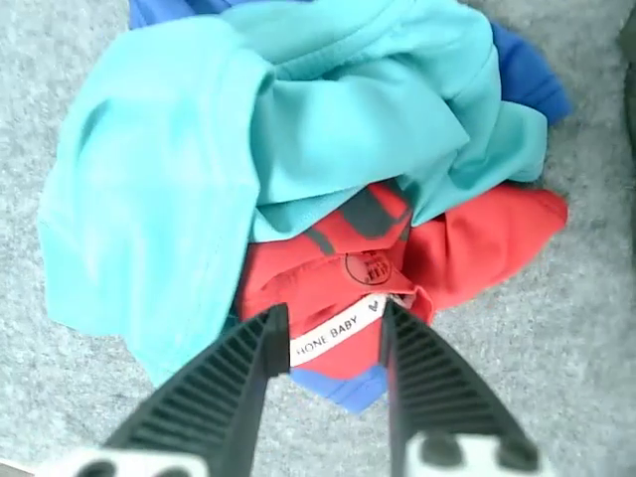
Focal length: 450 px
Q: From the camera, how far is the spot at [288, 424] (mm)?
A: approximately 277 millimeters
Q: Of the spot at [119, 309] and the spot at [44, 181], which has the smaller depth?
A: the spot at [119, 309]
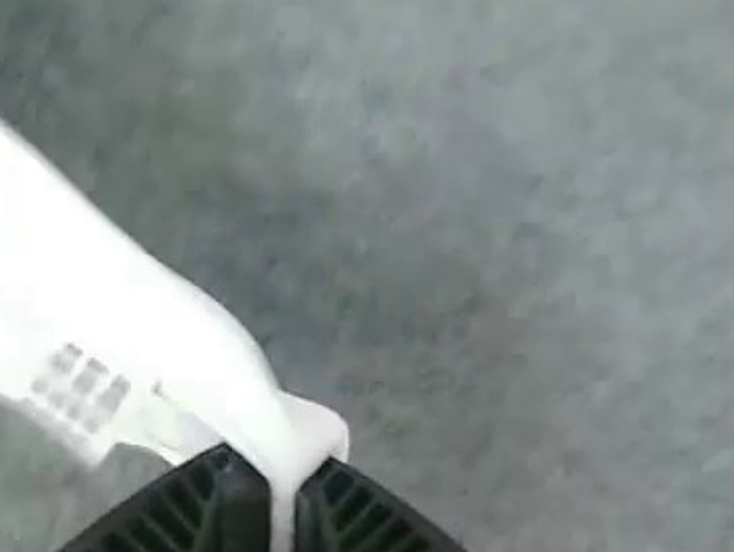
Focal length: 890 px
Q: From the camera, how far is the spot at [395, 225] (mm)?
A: approximately 354 millimeters
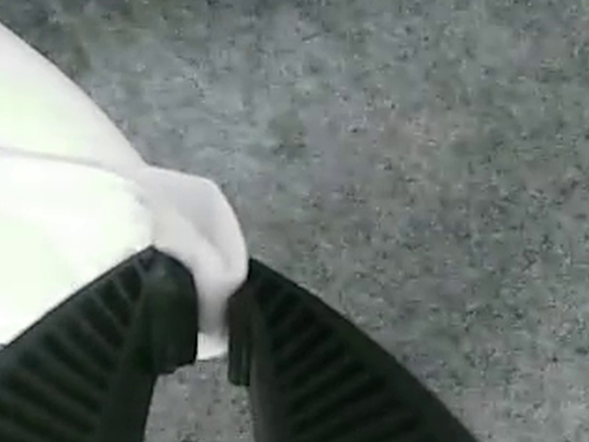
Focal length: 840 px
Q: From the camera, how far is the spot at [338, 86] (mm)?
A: approximately 204 millimeters
